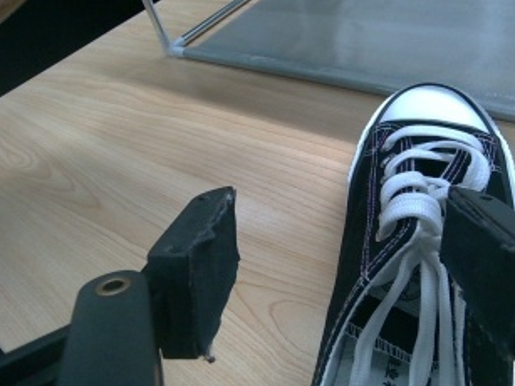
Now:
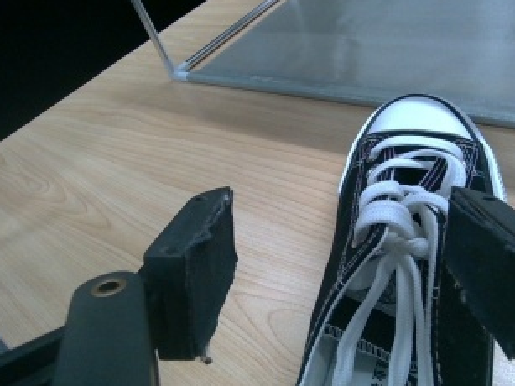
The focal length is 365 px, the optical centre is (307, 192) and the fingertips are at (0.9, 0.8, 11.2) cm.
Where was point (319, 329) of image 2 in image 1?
[341, 328]
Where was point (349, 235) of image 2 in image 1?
[369, 228]
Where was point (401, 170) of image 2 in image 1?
[420, 161]
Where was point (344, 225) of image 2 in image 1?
[360, 217]
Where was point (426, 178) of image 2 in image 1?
[448, 171]
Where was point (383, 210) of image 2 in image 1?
[414, 203]
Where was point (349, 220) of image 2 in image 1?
[366, 212]
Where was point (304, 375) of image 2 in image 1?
[324, 375]
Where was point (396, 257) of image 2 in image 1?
[421, 253]
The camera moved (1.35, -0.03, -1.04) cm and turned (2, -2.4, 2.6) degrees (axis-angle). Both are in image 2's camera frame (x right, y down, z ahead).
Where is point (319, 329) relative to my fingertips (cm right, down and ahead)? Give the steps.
Same point in image 1: (341, 328)
Lens distortion: small
With the camera's turn undone = (341, 328) rotated by (-2, 2.4, -2.6) degrees = (364, 341)
Parallax in x = 364 - 319 = 45 px
Pixels from centre = 364 - 307 = 57 px
Depth = (focal length * move right - pixels from centre * move ahead) / parallax = (365 * 1.35 - 57 * (-1.04)) / 45 = (492.75 - (-59.28)) / 45 = 552.03 / 45 = 12.3 cm
Right of the camera = (x - centre x) * depth / focal length = (319 - 307) * 12.3 / 365 = 0.4 cm
Down from the camera = (y - centre y) * depth / focal length = (329 - 192) * 12.3 / 365 = 4.6 cm
From the fingertips = (right, down, depth) - fingertips = (0.4, 4.6, 12.3) - (0.9, 0.8, 11.2) = (-0.5, 3.8, 1.1) cm
Between the fingers? no
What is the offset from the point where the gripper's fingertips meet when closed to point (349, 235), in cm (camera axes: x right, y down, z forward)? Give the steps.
Same point in image 1: (369, 228)
Lens distortion: small
With the camera's turn undone = (369, 228) rotated by (-2, 2.4, -2.6) degrees = (387, 238)
Parallax in x = 387 - 349 = 38 px
Pixels from centre = 387 - 307 = 80 px
Depth = (focal length * move right - pixels from centre * move ahead) / parallax = (365 * 1.35 - 80 * (-1.04)) / 38 = (492.75 - (-83.2)) / 38 = 575.95 / 38 = 15.2 cm
Right of the camera = (x - centre x) * depth / focal length = (349 - 307) * 15.2 / 365 = 1.7 cm
Down from the camera = (y - centre y) * depth / focal length = (235 - 192) * 15.2 / 365 = 1.8 cm
From the fingertips = (right, down, depth) - fingertips = (1.7, 1.8, 15.2) - (0.9, 0.8, 11.2) = (0.8, 1.0, 4.0) cm
Between the fingers? no
